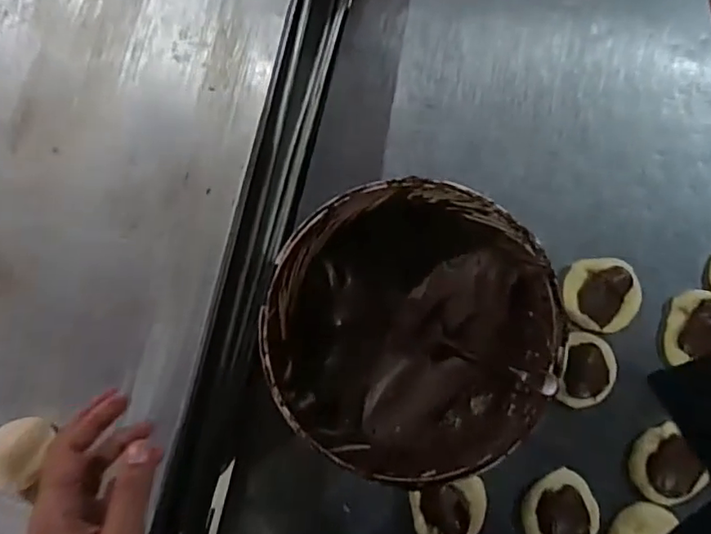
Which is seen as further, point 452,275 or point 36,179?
point 36,179

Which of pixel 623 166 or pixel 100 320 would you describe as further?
pixel 623 166

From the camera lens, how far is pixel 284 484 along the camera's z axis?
0.58 m

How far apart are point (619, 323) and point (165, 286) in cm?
43.9

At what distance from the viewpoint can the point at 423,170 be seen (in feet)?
1.90

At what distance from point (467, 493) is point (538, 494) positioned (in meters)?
0.07

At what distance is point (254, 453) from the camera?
58.4 cm

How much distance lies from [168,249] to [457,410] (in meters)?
0.29

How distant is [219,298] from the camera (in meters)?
0.49

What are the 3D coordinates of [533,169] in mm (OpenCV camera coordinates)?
(193, -105, 577)

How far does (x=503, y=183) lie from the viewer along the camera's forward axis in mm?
574

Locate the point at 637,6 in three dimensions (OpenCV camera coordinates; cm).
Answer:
(31.3, -28.7, 56.4)

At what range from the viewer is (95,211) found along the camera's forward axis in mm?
519

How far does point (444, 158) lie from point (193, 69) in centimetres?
26.4

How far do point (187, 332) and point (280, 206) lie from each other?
0.513ft

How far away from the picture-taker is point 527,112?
1.896 feet

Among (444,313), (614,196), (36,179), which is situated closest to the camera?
(444,313)

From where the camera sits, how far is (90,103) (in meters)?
0.53

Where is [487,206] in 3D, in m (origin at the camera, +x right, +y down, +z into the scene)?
(0.104, -0.048, 0.422)

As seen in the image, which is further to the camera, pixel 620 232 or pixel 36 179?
pixel 620 232

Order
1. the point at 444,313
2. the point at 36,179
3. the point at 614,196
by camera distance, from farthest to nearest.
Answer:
the point at 614,196, the point at 36,179, the point at 444,313

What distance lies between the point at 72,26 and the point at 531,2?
1.550 ft

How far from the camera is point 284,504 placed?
584 millimetres
